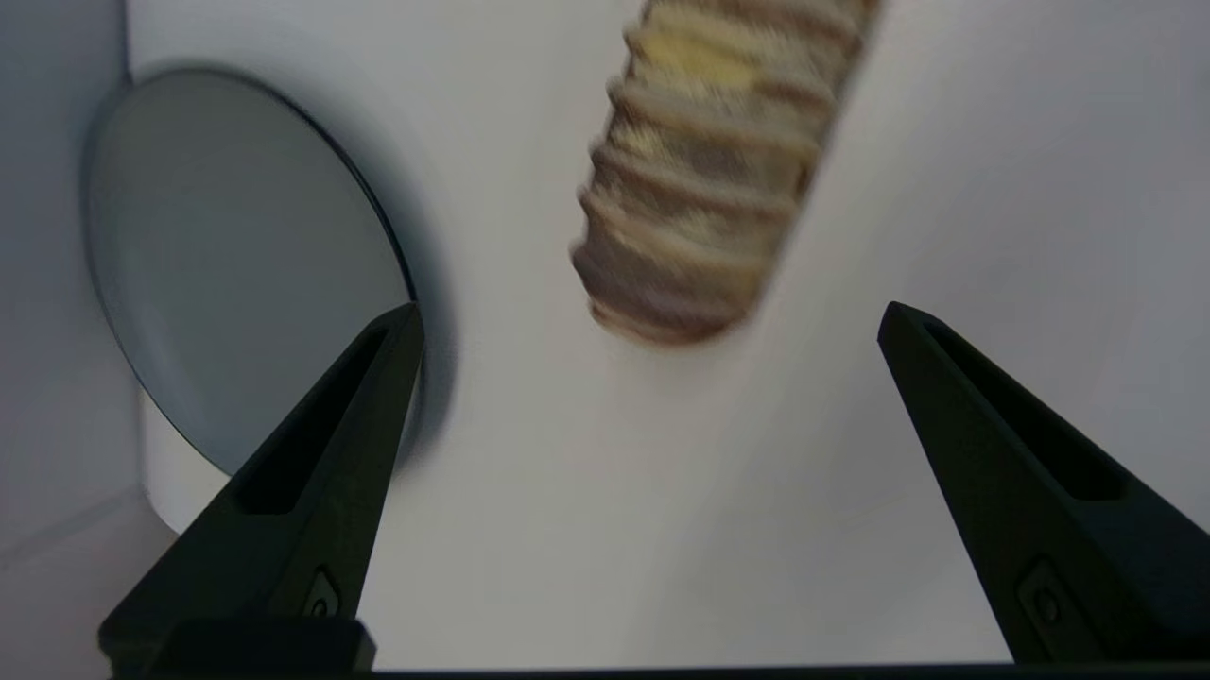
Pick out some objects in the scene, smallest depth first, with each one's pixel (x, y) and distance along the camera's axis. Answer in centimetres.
- brown striped pastry: [710, 150], 17.0 cm
- gray round plate: [235, 251], 30.9 cm

